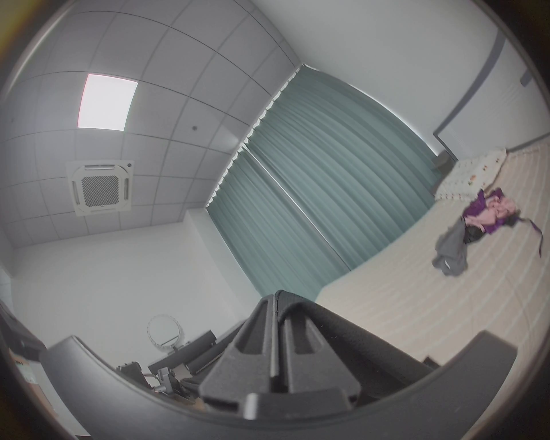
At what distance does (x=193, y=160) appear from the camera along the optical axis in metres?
2.064

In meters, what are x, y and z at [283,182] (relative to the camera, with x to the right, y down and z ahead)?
(0.128, -0.542, 2.097)

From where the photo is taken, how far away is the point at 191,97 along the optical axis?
1288 millimetres

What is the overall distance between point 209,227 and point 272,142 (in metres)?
2.046

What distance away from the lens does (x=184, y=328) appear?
1710mm

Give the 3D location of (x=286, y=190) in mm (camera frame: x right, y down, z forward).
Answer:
(176, -418, 2087)

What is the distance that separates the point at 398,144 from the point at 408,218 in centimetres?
85.5

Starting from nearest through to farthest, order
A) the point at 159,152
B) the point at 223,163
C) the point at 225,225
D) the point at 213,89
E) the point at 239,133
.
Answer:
the point at 213,89, the point at 159,152, the point at 239,133, the point at 223,163, the point at 225,225

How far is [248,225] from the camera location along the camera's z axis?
2551 mm

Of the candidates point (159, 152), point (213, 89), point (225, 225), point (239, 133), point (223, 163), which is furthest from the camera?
point (225, 225)

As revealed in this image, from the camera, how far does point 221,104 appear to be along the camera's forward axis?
1612 mm

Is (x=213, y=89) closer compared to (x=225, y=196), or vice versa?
(x=213, y=89)

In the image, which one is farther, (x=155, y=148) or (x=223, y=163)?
(x=223, y=163)

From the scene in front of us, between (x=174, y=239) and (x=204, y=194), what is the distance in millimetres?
1083

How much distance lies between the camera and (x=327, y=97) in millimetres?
1574

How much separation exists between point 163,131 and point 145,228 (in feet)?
6.213

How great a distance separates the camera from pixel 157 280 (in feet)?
6.334

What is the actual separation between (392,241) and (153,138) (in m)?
3.133

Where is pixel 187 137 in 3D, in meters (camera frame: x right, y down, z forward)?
(-1.198, -1.129, 1.695)

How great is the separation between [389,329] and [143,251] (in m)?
3.208

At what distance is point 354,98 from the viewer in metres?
1.403

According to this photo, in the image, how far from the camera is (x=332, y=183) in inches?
68.57

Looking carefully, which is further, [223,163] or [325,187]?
[223,163]
